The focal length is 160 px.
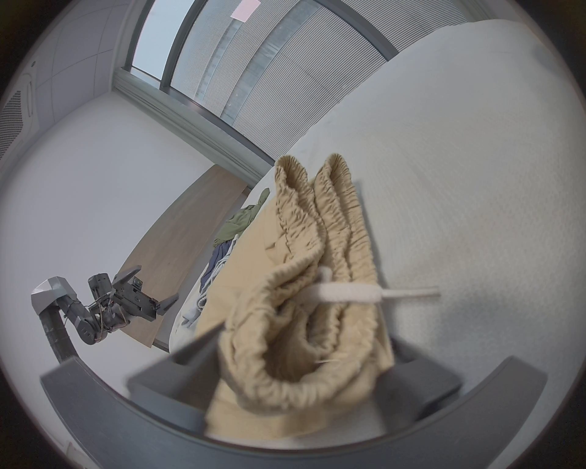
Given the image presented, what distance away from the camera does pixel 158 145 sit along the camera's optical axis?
1.08m

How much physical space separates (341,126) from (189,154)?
1.60 meters

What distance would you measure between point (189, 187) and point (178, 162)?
33.9 centimetres

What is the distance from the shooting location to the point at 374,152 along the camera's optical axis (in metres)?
0.14

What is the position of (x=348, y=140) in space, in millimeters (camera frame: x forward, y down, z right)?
(211, -145, 86)

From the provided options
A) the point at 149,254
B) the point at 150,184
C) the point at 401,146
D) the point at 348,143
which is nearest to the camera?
the point at 401,146

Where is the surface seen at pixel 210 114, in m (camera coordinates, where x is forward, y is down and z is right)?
(1.207, -1.195, -0.805)

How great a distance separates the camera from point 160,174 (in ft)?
3.39

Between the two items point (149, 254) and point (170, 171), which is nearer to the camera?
point (149, 254)

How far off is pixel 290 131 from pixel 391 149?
149.5 cm

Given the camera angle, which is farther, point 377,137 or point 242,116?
point 242,116

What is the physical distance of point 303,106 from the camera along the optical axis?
1.11 m

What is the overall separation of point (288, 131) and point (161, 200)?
1.24 m

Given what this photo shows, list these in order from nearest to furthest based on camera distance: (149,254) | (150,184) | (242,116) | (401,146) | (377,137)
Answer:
(401,146), (377,137), (149,254), (150,184), (242,116)

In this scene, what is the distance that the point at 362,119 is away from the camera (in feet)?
0.69

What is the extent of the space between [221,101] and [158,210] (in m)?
1.18

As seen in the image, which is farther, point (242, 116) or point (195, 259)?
point (242, 116)

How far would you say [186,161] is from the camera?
4.050ft

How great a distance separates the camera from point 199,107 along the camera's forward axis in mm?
1146

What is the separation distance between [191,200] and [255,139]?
0.88 m

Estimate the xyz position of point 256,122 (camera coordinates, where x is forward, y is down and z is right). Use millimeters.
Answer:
(1300, -1083, -339)

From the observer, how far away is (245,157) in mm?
1358

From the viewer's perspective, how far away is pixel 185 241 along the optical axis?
95.3cm
